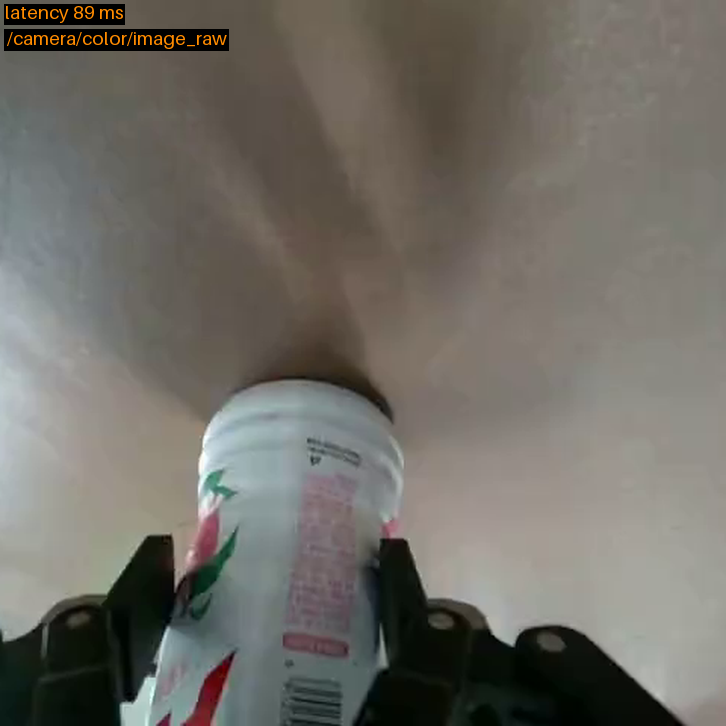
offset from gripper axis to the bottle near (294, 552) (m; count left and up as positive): (-0.005, 0.012)
